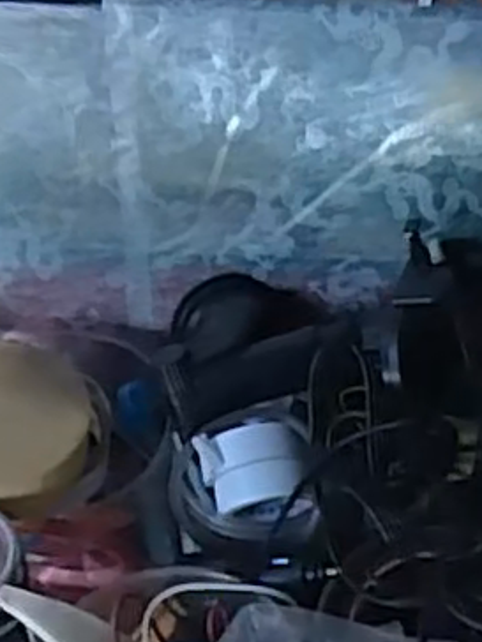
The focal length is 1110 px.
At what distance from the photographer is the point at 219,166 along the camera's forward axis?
0.59m

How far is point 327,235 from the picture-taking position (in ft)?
2.02

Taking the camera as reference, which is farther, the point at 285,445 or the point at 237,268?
the point at 237,268

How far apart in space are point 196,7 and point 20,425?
23.0 cm

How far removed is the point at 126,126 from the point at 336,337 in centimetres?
15.6

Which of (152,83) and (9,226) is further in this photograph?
(9,226)

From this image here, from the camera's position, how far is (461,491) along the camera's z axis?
56.1 cm

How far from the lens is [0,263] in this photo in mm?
644

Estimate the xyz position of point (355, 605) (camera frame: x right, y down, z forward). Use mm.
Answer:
(58, 144, 558)

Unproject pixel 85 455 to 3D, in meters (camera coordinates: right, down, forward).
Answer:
(-0.084, 0.073, 0.608)

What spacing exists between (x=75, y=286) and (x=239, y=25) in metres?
0.20

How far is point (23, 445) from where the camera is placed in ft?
1.90

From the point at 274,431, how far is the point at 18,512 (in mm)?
136

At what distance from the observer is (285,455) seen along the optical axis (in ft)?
1.88

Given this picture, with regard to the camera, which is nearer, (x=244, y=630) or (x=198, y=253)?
(x=244, y=630)

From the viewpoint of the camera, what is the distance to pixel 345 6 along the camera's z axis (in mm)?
522

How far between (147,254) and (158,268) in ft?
0.04

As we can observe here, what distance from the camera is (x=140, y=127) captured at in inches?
22.72

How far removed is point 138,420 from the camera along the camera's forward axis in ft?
2.14

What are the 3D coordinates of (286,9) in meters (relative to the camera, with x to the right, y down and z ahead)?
(0.022, -0.149, 0.526)
